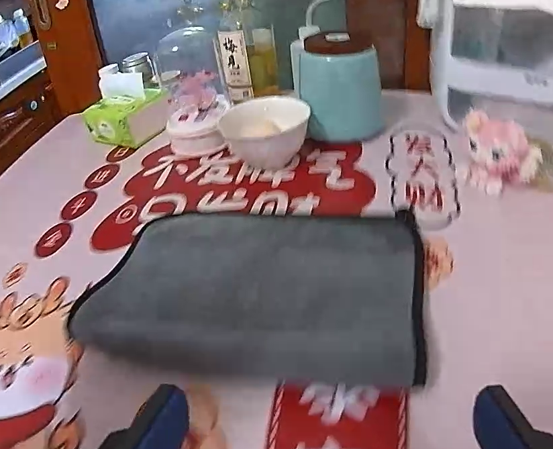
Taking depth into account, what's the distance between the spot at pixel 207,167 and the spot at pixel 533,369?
44.2 cm
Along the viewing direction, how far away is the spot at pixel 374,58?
48.0 cm
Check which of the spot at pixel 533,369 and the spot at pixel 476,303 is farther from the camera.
the spot at pixel 476,303
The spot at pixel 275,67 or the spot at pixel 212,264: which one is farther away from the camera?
the spot at pixel 275,67
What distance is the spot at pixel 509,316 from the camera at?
29.5 cm
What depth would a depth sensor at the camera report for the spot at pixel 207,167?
53.5 cm
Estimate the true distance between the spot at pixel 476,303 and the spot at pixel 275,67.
50.8 cm
